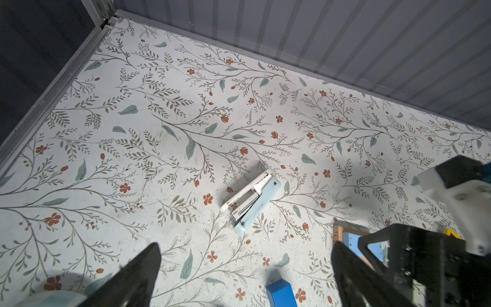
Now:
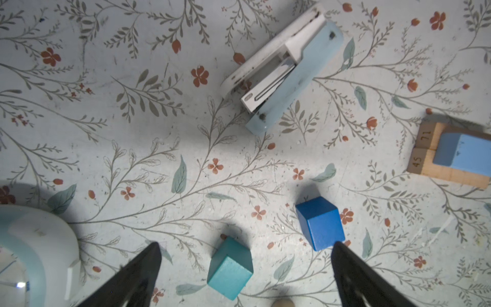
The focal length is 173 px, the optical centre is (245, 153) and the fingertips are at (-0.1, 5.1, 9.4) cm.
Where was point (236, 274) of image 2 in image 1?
out of view
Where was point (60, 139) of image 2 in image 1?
[112, 238]
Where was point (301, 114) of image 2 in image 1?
[265, 221]
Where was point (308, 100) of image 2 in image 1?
[268, 212]
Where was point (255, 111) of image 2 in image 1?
[238, 220]
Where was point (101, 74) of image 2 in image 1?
[151, 197]
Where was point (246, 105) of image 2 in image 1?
[234, 216]
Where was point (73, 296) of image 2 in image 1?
out of view
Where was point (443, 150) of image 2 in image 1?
[344, 242]
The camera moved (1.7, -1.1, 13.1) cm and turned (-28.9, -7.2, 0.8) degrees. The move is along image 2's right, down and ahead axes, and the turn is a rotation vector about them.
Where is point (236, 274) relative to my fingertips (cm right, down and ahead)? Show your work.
In image 1: out of view, so can't triangulate
Depth by eye ~ 15.0 cm
Right of the camera ~ -0.8 cm
Down from the camera ~ 9.9 cm
Offset = (right, down, depth) - fingertips = (-0.8, 9.9, 15.0) - (-0.1, 5.1, 9.4) = (-0.7, 4.8, 5.6) cm
If I closed now, would that point be between the fingertips? no
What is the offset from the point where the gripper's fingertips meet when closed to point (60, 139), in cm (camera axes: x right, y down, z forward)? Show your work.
In image 1: (112, 238)
Lens distortion: small
With the camera's turn undone = (112, 238) rotated by (28.9, 7.2, -0.8) degrees = (155, 143)
Parallax in x = 155 - 60 = 95 px
Pixels from centre = 155 - 245 = -90 px
Depth = (focal length * move right - pixels from centre * move ahead) / parallax = (173 * 1.7 - (-90) * 13.1) / 95 = (294.1 - (-1179)) / 95 = 1473.1 / 95 = 15.5 cm
Right of the camera = (x - centre x) * depth / focal length = (60 - 245) * 15.5 / 173 = -16.6 cm
Down from the camera = (y - centre y) * depth / focal length = (139 - 153) * 15.5 / 173 = -1.3 cm
Offset = (right, down, depth) - fingertips = (-16.6, -1.3, 15.5) - (-0.1, 5.1, 9.4) = (-16.5, -6.4, 6.1) cm
If I closed now, would that point be between the fingertips? no
